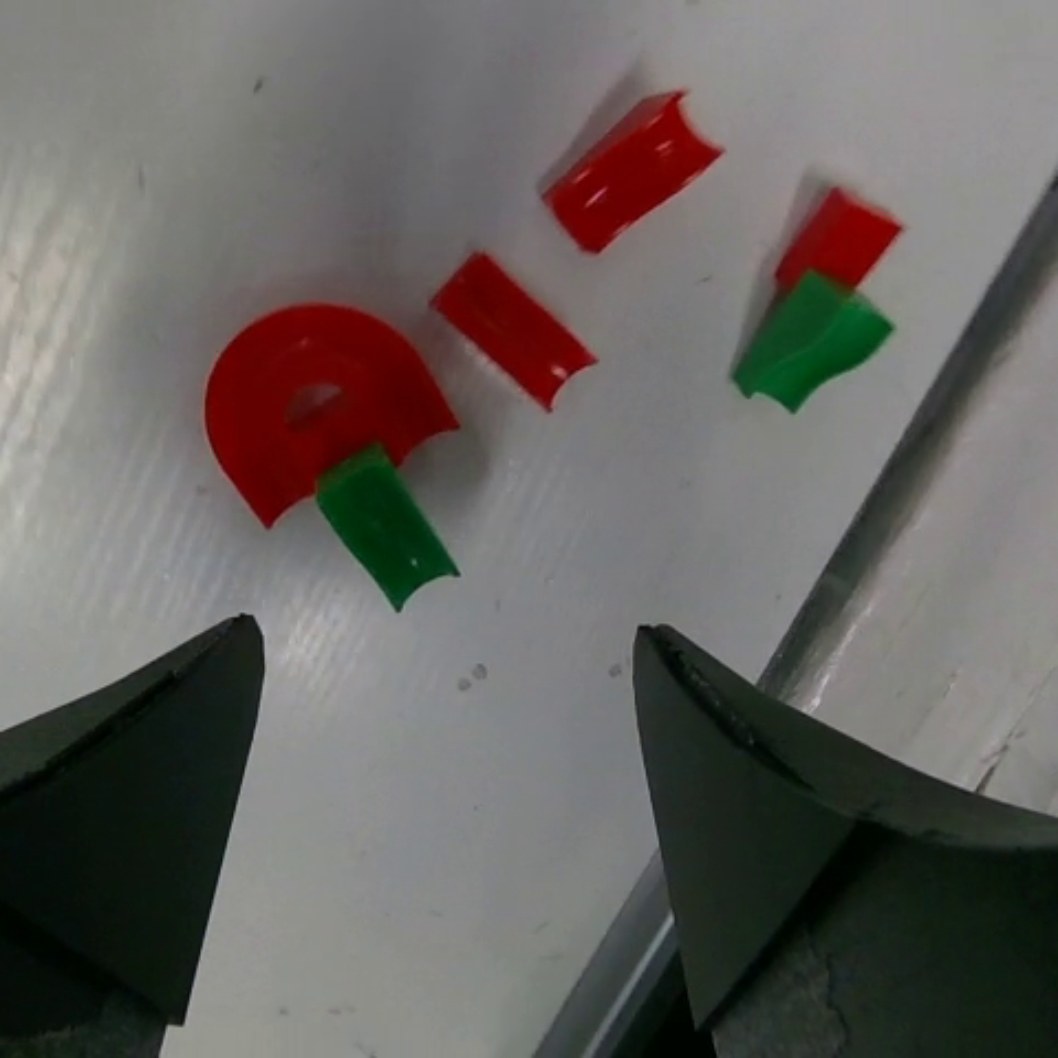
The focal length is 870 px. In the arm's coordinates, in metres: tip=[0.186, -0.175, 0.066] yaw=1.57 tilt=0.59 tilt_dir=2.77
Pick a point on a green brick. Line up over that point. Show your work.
Green brick: pixel (384, 525)
Spot straight below the gripper: (417, 573)
Error right in the image ~ -0.007 m
Error up in the image ~ 0.012 m
Image right, in the arm's axes = (cos(yaw), sin(yaw)) = (cos(1.57), sin(1.57)) = (0.001, 1.000)
Image up, in the arm's axes = (-sin(yaw), cos(yaw)) = (-1.000, 0.001)
Move = error right * image right + error up * image up = -0.007 * (0.001, 1.000) + 0.012 * (-1.000, 0.001) = (-0.012, -0.007) m
Goal = tip + move = (0.186, -0.175) + (-0.012, -0.007) = (0.174, -0.182) m
Distance to move = sqrt((-0.012)**2 + (-0.007)**2) = 0.014 m
Lined up to begin with (within 0.02 m)? 0.014 < 0.02, so yes
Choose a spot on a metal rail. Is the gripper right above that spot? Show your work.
Metal rail: pixel (924, 474)
Spot straight below the gripper: (417, 573)
Error right in the image ~ 0.148 m
Error up in the image ~ 0.004 m
Image right, in the arm's axes = (cos(yaw), sin(yaw)) = (cos(1.57), sin(1.57)) = (0.001, 1.000)
Image up, in the arm's axes = (-sin(yaw), cos(yaw)) = (-1.000, 0.001)
Move = error right * image right + error up * image up = 0.148 * (0.001, 1.000) + 0.004 * (-1.000, 0.001) = (-0.004, 0.148) m
Goal = tip + move = (0.186, -0.175) + (-0.004, 0.148) = (0.182, -0.027) m
Distance to move = sqrt((-0.004)**2 + 0.148**2) = 0.148 m
Lined up (within 0.02 m)? 0.148 >= 0.02, so no
